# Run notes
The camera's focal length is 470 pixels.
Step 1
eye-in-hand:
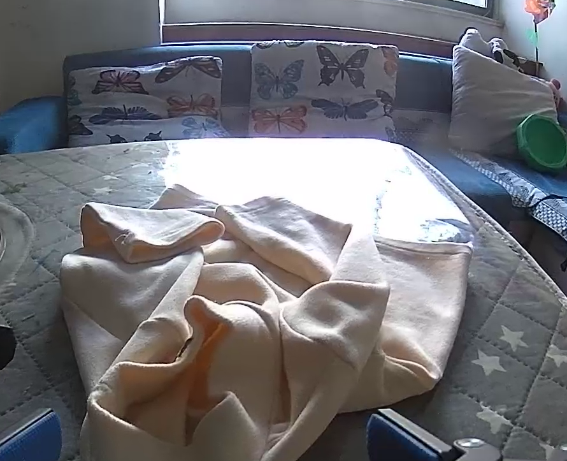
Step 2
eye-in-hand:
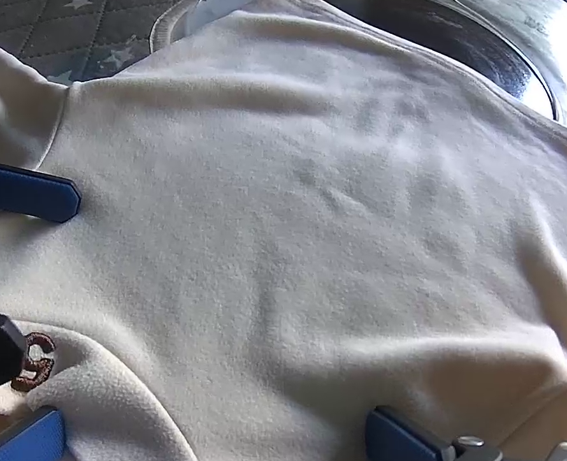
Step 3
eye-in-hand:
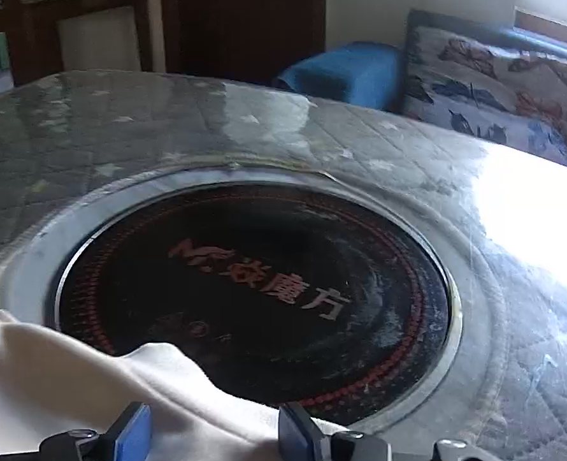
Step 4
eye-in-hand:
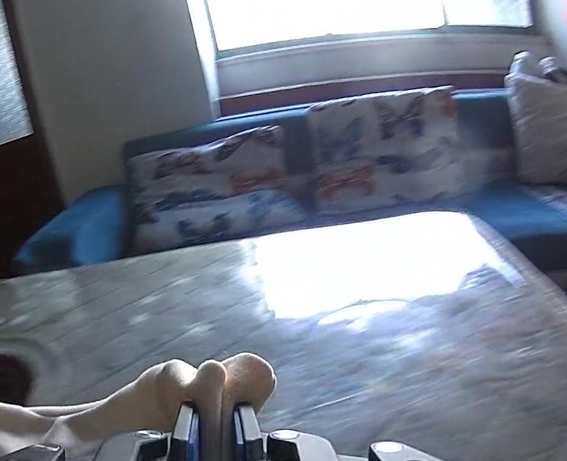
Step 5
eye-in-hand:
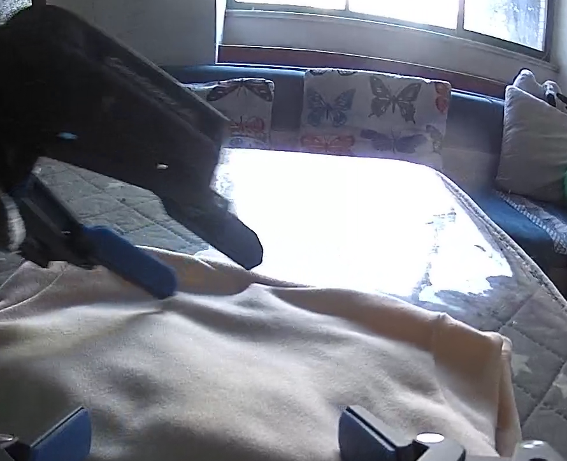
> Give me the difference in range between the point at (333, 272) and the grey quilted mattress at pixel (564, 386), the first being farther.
11 cm
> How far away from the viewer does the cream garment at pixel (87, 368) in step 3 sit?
17 cm
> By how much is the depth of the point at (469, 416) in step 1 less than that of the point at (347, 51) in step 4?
227 cm
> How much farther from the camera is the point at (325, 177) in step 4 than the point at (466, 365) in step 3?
162 cm
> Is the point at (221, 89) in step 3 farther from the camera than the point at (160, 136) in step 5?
yes
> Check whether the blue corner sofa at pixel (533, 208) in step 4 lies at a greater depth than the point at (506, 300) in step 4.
yes
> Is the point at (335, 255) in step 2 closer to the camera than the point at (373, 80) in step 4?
yes
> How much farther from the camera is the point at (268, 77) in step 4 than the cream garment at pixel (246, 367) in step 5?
232 cm
